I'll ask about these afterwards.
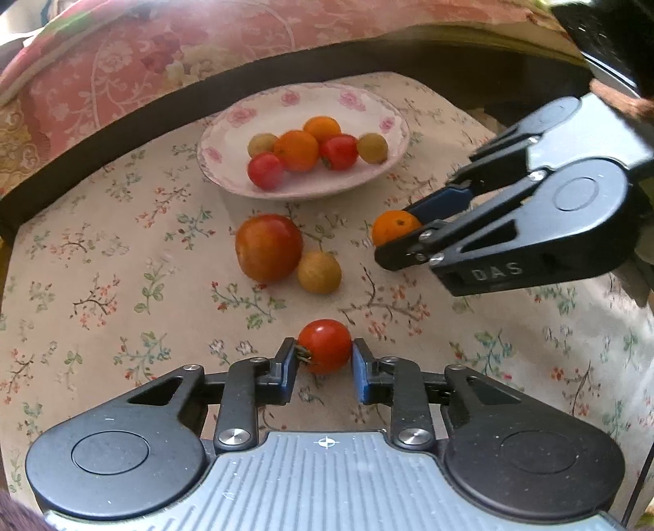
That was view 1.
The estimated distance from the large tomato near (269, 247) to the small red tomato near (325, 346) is 0.067 m.
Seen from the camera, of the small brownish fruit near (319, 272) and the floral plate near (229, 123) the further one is the floral plate.
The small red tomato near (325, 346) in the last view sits 0.145 m from the camera.
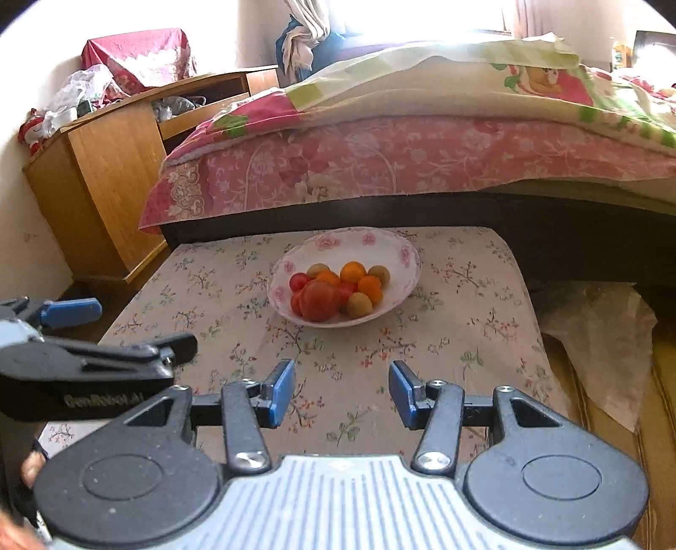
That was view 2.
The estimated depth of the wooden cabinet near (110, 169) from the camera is 0.699 m.
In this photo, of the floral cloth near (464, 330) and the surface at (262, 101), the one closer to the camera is the floral cloth near (464, 330).
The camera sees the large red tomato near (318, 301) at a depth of 0.312 m.
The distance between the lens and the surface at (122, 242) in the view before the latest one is 0.225 m.
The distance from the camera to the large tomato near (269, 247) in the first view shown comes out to 0.175 m.
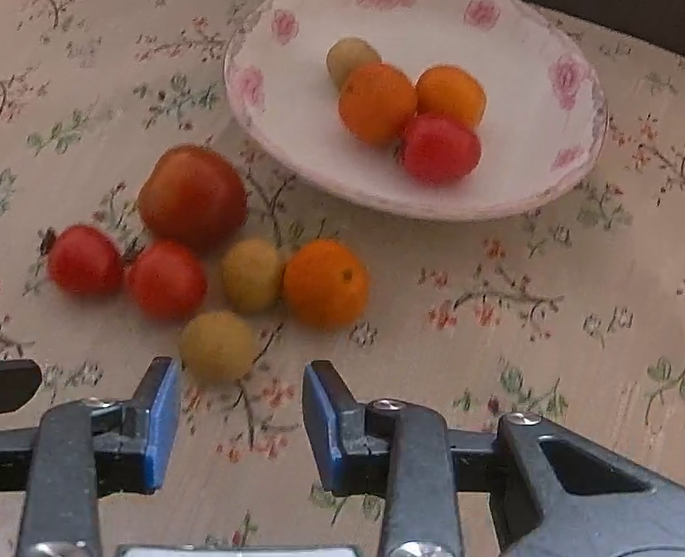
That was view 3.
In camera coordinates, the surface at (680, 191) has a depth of 0.288 m.
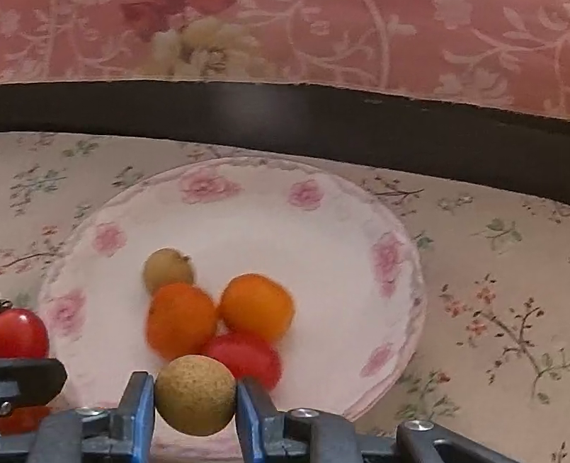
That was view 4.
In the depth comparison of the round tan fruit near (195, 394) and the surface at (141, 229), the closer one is the round tan fruit near (195, 394).
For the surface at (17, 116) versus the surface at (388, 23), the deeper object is the surface at (17, 116).
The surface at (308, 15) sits 0.307 m from the camera.
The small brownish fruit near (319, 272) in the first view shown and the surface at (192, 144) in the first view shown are 0.233 m apart.
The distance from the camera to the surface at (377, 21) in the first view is 0.300 m.
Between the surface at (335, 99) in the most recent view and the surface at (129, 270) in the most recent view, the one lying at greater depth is the surface at (335, 99) in the most recent view.
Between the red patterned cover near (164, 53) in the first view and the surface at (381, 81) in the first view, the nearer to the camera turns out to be the red patterned cover near (164, 53) in the first view.
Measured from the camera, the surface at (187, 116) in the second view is 0.940 m away.
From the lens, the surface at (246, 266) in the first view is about 0.179 m away.
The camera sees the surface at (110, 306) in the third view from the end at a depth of 0.953 m.
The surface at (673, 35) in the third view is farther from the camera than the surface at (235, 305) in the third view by 0.114 m.
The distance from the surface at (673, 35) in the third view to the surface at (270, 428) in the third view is 0.349 m.
